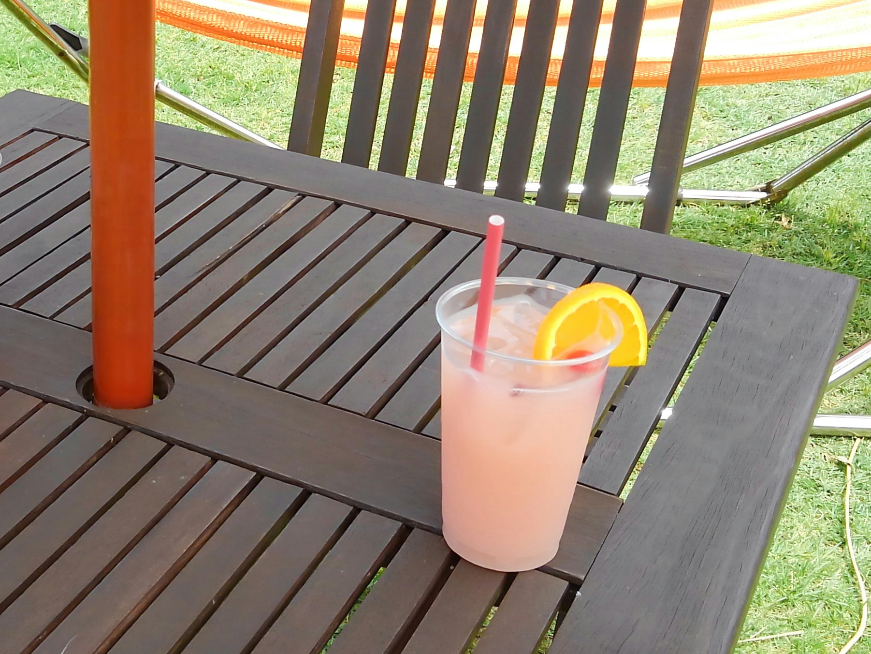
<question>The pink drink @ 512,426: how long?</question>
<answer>14.2 centimeters.</answer>
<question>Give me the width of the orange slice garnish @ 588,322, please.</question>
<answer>5.1 centimeters.</answer>
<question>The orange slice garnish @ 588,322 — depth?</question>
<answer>83.6 centimeters.</answer>
